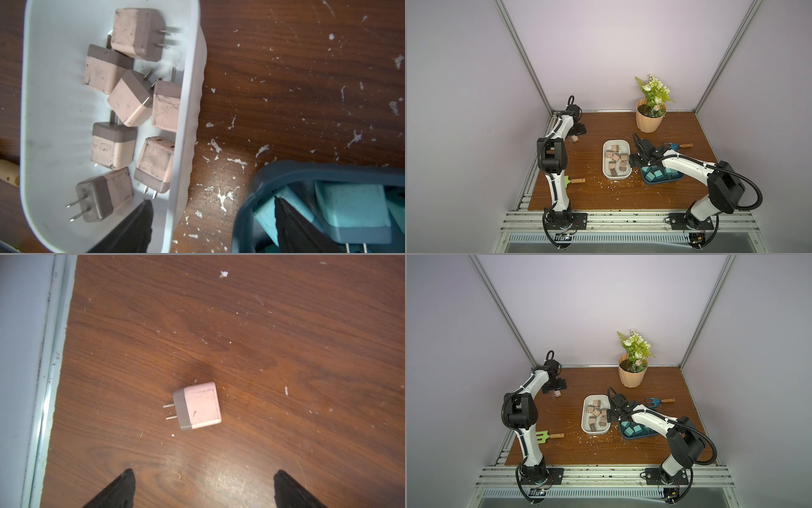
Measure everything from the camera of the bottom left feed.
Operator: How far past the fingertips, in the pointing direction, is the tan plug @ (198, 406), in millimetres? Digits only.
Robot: 62
